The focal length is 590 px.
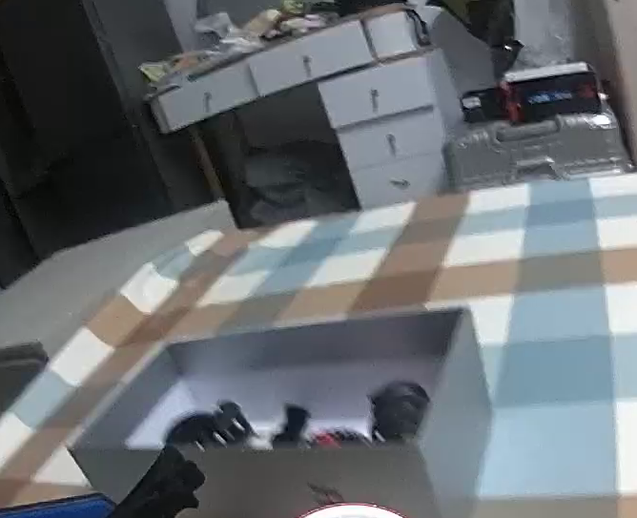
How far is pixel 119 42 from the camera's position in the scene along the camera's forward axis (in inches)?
79.63

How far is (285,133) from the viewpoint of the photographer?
236.2cm

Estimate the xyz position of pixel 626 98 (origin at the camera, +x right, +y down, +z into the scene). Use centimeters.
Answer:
(82.7, -48.7, 143.9)

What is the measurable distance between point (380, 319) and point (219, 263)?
1.388ft

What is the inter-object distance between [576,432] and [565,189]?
36.9cm

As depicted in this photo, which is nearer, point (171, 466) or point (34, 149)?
point (171, 466)

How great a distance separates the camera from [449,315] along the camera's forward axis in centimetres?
26.0

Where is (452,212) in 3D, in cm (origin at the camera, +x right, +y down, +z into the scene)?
(13.5, -5.0, 59.0)

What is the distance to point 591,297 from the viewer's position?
348mm

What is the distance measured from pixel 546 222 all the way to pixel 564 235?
1.42 inches

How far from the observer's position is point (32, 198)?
2495 mm

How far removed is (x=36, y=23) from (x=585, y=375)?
2.327 metres

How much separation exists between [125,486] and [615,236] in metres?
0.386

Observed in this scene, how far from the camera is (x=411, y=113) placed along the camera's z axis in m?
1.749

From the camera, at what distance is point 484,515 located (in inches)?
8.51

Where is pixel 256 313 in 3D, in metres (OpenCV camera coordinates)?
(-0.053, 0.047, 0.510)

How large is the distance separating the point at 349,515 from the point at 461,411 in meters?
0.114

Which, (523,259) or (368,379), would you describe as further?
(523,259)

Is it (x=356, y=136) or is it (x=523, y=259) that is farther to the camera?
(x=356, y=136)

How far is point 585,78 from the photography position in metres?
1.317

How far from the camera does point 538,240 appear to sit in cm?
45.9

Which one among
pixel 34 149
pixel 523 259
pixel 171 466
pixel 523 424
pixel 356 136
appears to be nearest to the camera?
pixel 171 466

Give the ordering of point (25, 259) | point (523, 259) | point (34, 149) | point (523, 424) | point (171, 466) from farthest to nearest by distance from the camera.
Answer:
point (25, 259)
point (34, 149)
point (523, 259)
point (523, 424)
point (171, 466)
